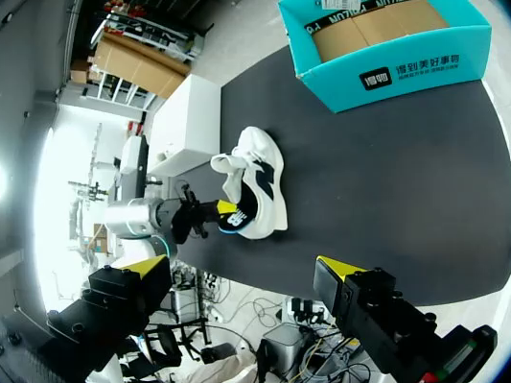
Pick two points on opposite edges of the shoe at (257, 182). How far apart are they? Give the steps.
True size ≈ 13.6 cm
Edge pixels: (223, 187), (280, 179)
Size in pixels = √((280 − 223)² + (187 − 179)²) = 58 px
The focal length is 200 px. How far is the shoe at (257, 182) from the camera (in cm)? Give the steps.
Depth = focal length × true size ÷ size in pixels = 200 × 13.6 ÷ 58 = 46.9 cm
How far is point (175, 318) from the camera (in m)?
1.681
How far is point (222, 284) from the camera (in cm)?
174.3
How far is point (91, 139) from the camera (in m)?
3.815
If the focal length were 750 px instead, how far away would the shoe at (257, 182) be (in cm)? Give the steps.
Depth = focal length × true size ÷ size in pixels = 750 × 13.6 ÷ 58 = 175.9 cm
